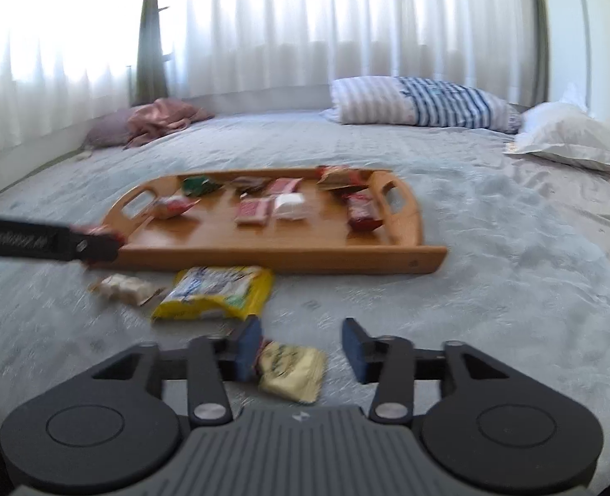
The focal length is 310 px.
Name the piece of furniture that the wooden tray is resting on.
A bed
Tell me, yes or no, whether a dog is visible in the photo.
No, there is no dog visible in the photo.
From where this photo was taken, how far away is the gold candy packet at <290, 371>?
0.163 m.
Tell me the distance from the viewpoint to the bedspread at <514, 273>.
0.247 m.
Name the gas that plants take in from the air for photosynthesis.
Carbon dioxide
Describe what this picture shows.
A robot gripper faces a bed where small wrapped packets lie on and in front of a wooden tray with handles, with pillows and curtains behind.
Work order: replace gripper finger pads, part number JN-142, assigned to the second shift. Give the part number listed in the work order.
JN-142
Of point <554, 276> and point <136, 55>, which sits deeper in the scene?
Point <136, 55>.
